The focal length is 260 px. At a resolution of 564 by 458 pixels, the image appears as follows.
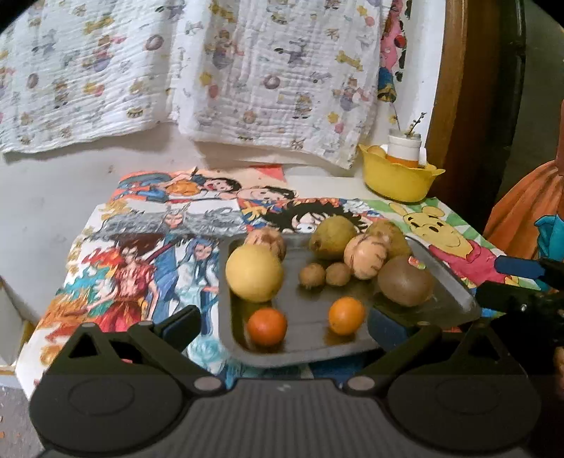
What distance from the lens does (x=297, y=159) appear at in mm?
606

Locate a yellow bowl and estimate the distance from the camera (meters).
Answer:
(398, 178), 0.521 meters

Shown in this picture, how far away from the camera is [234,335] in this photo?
0.209m

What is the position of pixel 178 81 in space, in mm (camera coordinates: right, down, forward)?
(-202, -311, 398)

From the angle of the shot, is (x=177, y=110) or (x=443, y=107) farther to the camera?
(x=443, y=107)

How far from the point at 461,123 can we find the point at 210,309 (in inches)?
28.48

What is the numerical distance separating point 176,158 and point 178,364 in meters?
0.554

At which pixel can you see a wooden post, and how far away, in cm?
[455, 88], 47.8 cm

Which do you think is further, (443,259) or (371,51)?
(371,51)

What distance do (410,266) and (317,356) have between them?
0.471ft

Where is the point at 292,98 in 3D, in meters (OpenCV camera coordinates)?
(0.018, -0.320, 0.508)

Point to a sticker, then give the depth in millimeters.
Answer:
(417,262), 261 millimeters

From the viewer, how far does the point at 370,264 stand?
0.281 meters

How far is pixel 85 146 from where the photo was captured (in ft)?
1.391

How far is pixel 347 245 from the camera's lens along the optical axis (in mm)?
299

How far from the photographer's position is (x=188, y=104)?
1.344ft

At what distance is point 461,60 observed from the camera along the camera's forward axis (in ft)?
1.398

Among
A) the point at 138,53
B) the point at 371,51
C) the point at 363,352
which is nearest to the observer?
the point at 363,352

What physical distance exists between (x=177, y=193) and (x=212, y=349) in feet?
1.143

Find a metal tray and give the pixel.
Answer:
[455, 282]

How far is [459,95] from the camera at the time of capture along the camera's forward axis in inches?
18.76

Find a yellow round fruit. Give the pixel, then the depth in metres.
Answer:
(255, 273), 0.236 metres
